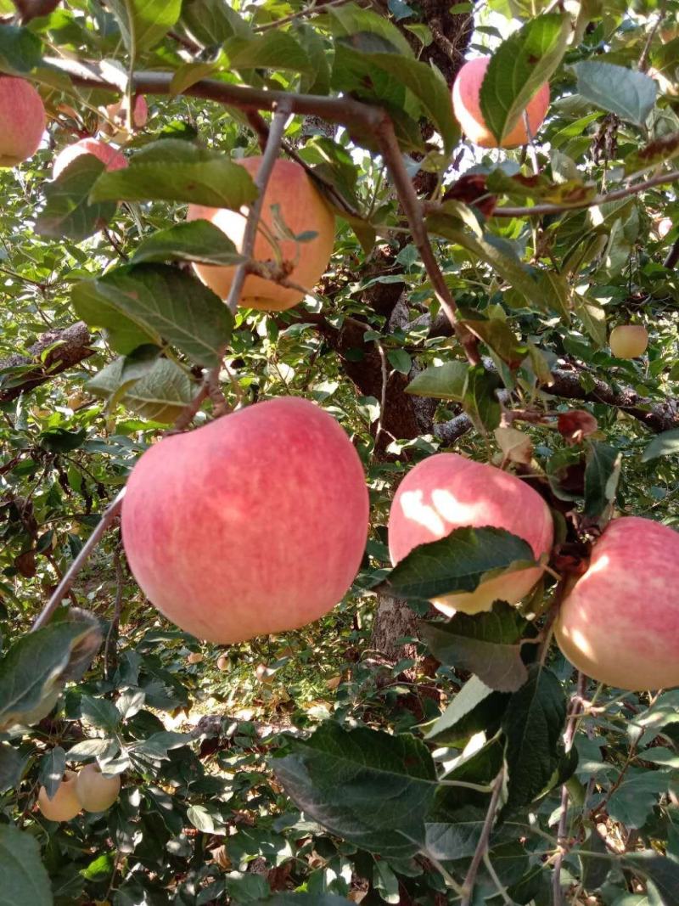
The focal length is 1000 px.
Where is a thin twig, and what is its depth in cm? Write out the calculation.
Pixel: (80, 562)
Edge pixels: (35, 631), (123, 487)
Span in the image = √((123 - 35)² + (631 - 487)²) = 169 px
Real span ≈ 5.8 cm
Distance = focal length × real span / span in the image = 1000 × 5.8 / 169 = 34.3 cm
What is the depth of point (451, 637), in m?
0.36
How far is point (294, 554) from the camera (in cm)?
32.9
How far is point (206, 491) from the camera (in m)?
0.32
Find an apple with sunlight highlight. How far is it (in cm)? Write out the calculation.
Pixel: (247, 520)
Edge pixels: (143, 589), (354, 451)
Span in the image = √((354 - 143)² + (589 - 451)²) = 252 px
Real span ≈ 8.4 cm
Distance = focal length × real span / span in the image = 1000 × 8.4 / 252 = 33.3 cm
